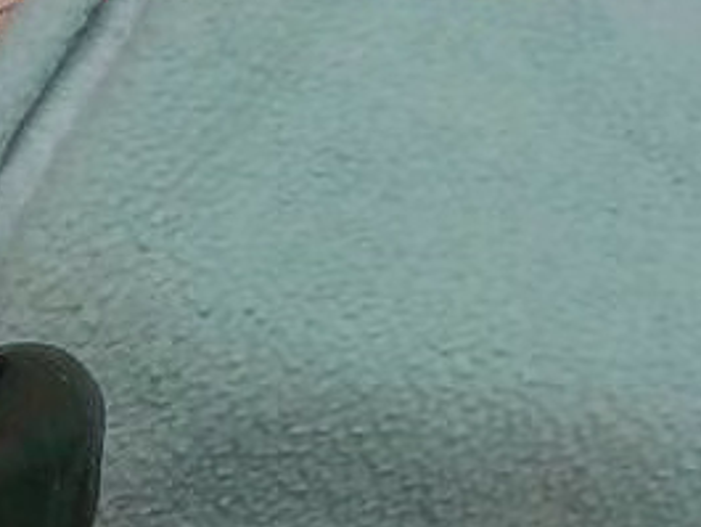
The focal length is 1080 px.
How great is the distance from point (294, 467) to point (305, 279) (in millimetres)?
26

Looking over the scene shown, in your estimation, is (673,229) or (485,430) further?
(673,229)

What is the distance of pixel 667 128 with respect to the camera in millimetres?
182

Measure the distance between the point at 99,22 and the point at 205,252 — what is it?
49mm

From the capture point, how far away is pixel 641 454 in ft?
0.483

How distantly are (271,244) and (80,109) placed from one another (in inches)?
1.42

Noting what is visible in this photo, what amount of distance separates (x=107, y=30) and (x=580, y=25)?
0.082m

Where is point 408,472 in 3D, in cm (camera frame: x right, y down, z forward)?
(0.8, 2.9, 14.5)

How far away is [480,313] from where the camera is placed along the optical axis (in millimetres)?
151

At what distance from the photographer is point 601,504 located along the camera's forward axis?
14.7cm

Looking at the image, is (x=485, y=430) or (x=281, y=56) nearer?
(x=485, y=430)

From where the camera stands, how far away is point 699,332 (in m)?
0.156

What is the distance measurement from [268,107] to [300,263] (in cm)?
2.9

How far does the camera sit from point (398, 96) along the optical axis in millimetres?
174

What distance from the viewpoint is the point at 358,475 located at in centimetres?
14.5

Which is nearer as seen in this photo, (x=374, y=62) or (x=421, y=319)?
(x=421, y=319)

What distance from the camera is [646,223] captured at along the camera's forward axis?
167 millimetres

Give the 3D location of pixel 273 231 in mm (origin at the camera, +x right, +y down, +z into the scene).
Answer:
(-11, -4, 153)

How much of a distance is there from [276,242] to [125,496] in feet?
0.133

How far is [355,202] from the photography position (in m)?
0.159

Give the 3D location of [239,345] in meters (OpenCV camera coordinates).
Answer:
(-0.015, 0.011, 0.145)
